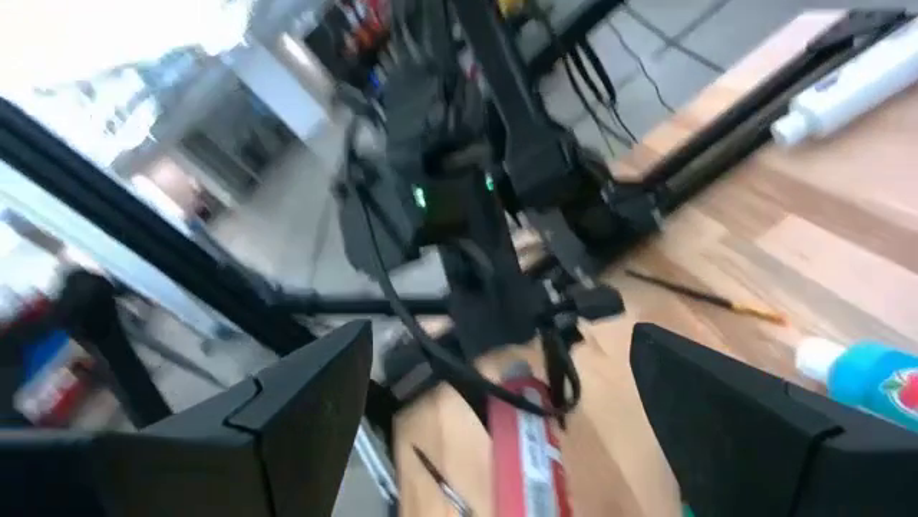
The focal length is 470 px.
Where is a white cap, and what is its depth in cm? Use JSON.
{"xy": [821, 351], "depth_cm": 30.9}
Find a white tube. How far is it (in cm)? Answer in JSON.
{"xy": [878, 73], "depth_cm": 43.1}
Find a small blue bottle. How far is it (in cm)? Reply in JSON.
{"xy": [868, 372], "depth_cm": 27.5}
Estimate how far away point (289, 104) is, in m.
4.931
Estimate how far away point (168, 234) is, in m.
0.460
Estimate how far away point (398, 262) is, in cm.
28.0
